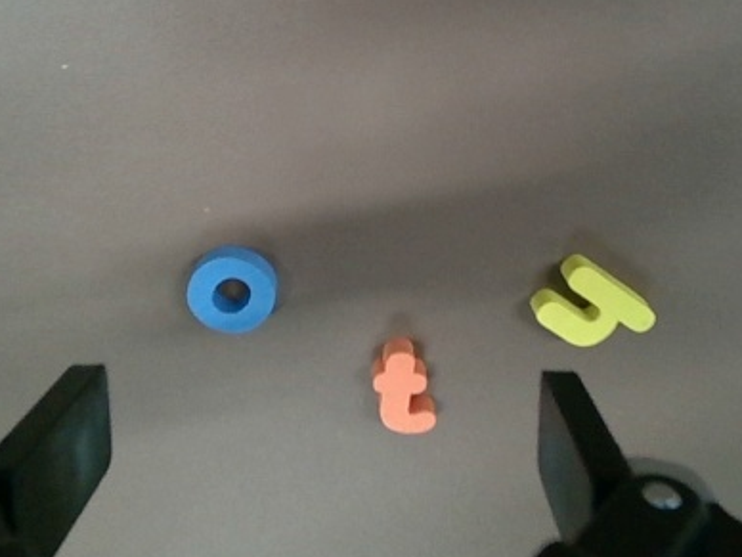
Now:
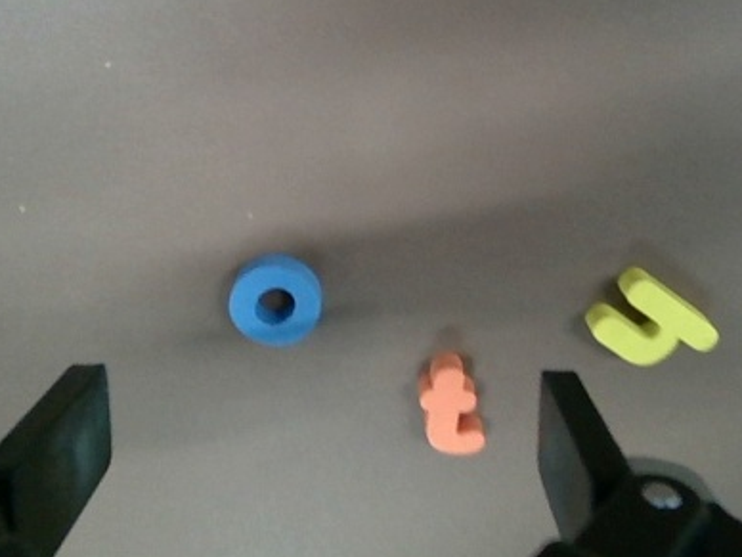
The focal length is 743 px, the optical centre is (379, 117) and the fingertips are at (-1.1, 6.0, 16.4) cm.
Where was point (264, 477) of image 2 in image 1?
[226, 459]
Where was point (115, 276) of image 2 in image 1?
[76, 269]
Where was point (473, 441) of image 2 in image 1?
[424, 420]
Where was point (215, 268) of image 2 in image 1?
[175, 259]
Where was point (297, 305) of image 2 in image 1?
[253, 294]
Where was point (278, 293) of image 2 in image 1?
[234, 283]
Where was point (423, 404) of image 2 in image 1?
[376, 387]
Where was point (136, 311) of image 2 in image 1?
[98, 302]
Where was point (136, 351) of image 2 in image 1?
[97, 341]
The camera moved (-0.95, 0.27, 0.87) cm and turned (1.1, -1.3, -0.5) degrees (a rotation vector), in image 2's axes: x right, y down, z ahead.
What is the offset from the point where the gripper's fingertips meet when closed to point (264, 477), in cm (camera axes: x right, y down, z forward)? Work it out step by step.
In image 1: (226, 459)
Lens distortion: small
Corrected for the turn = (226, 459) rotated by (-1.1, 1.3, 0.5) degrees = (239, 474)
Disparity in x = 239 - 264 = -25 px
Pixels from centre = 239 - 379 = -140 px
Depth = (focal length * move right - pixels from centre * move ahead) / disparity = (743 * (-0.95) - (-140) * 0.87) / (-25) = (-705.85 - (-121.8)) / (-25) = -584.05 / (-25) = 23.4 cm
Right of the camera = (x - centre x) * depth / focal length = (264 - 379) * 23.4 / 743 = -3.6 cm
Down from the camera = (y - centre y) * depth / focal length = (477 - 117) * 23.4 / 743 = 11.3 cm
From the fingertips = (right, down, depth) - fingertips = (-3.6, 11.3, 23.4) - (-1.1, 6.0, 16.4) = (-2.5, 5.3, 7.0) cm
If I closed now, would that point be between the fingertips? no
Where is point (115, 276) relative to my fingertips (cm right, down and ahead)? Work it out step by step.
In image 1: (76, 269)
Lens distortion: small
Corrected for the turn = (76, 269) rotated by (-1.1, 1.3, 0.5) degrees = (93, 280)
Disparity in x = 93 - 115 = -22 px
Pixels from centre = 93 - 379 = -286 px
Depth = (focal length * move right - pixels from centre * move ahead) / disparity = (743 * (-0.95) - (-286) * 0.87) / (-22) = (-705.85 - (-248.82)) / (-22) = -457.03 / (-22) = 20.8 cm
Right of the camera = (x - centre x) * depth / focal length = (115 - 379) * 20.8 / 743 = -7.4 cm
Down from the camera = (y - centre y) * depth / focal length = (276 - 117) * 20.8 / 743 = 4.5 cm
From the fingertips = (right, down, depth) - fingertips = (-7.4, 4.5, 20.8) - (-1.1, 6.0, 16.4) = (-6.3, -1.5, 4.4) cm
If I closed now, would that point be between the fingertips? no
